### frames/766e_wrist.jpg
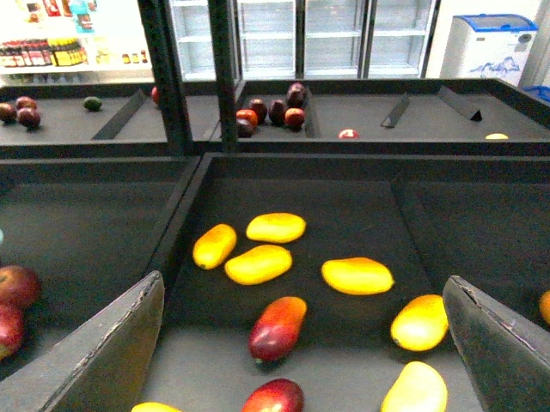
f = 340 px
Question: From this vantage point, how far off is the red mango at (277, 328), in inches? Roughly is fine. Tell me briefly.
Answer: 20 inches.

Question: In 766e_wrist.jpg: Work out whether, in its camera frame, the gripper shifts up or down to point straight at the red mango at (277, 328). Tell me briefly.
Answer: Down, in the camera frame.

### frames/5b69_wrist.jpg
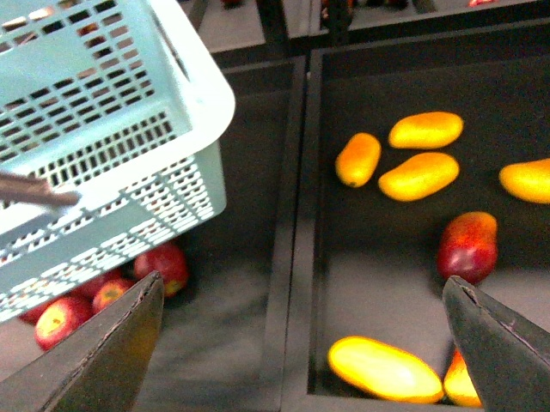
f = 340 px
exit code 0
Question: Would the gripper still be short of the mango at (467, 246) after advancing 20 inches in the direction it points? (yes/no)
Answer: no

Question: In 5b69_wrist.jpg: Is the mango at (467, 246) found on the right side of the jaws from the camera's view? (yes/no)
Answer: yes

